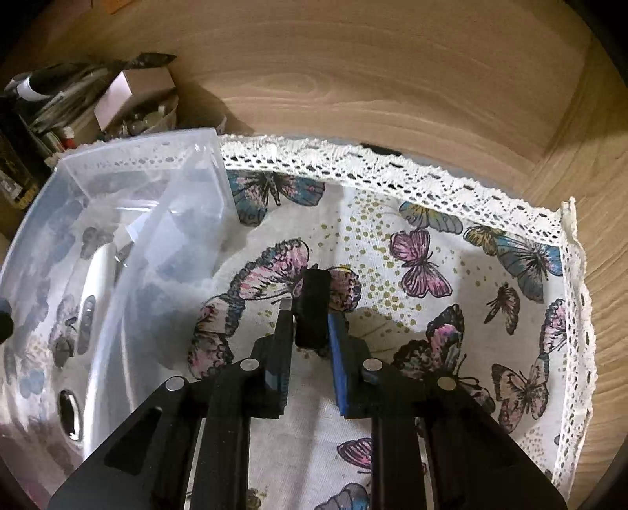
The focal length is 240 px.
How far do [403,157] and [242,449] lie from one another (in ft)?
0.64

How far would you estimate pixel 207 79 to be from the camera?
7.61 inches

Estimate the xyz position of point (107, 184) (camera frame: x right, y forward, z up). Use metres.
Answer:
(-0.202, 0.172, 0.076)

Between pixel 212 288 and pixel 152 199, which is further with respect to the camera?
pixel 152 199

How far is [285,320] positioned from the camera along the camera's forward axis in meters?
0.11

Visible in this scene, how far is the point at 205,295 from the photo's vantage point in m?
0.14

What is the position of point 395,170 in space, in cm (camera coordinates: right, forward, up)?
(6.7, 16.9, 6.9)

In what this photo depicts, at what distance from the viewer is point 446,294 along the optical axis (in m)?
0.14

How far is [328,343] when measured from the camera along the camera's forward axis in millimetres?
119

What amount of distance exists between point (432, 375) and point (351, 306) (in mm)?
65

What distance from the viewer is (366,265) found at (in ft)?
0.49

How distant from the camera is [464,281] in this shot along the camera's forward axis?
0.14 meters

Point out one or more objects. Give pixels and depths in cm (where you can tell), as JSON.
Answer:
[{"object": "bin", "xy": [118, 283]}, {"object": "small black block", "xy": [314, 310], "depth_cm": 12.6}]

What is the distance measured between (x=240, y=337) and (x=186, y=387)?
0.06 metres

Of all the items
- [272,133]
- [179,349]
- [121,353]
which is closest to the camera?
[121,353]

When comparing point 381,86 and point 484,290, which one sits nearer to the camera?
point 484,290

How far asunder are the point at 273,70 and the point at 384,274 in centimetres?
21.4

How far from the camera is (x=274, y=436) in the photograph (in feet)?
0.33
